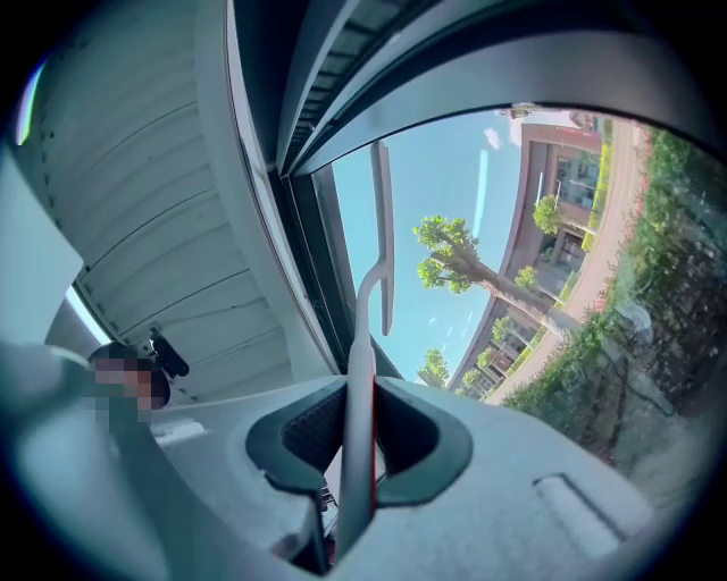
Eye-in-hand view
(1) Checking: how far is pixel column 282, row 217 from my camera right now?
A. 7.4 cm
B. 38.7 cm
C. 12.9 cm
D. 22.4 cm
Solution: B
(2) From the camera's viewpoint, is pixel column 252, row 229 closer in than pixel column 237, row 165?
A. Yes
B. No
Solution: B
(3) At what distance from the camera does pixel column 370, row 414 appear?
A. 16.0 cm
B. 30.4 cm
C. 8.4 cm
Solution: C
(4) distance from camera to pixel column 262, row 251?
A. 103.5 cm
B. 12.6 cm
C. 25.4 cm
D. 51.3 cm
Solution: A
(5) How distant is pixel column 214, row 304 from pixel column 262, row 251?
A. 78.0 cm
B. 162.4 cm
Solution: A
(6) Tell me the distance between pixel column 252, row 229 and pixel column 370, row 414.
A. 294.7 cm
B. 190.0 cm
C. 122.5 cm
D. 457.1 cm
Solution: C
(7) camera to pixel column 358, row 384 distance pls
A. 9.5 cm
B. 4.7 cm
Solution: A
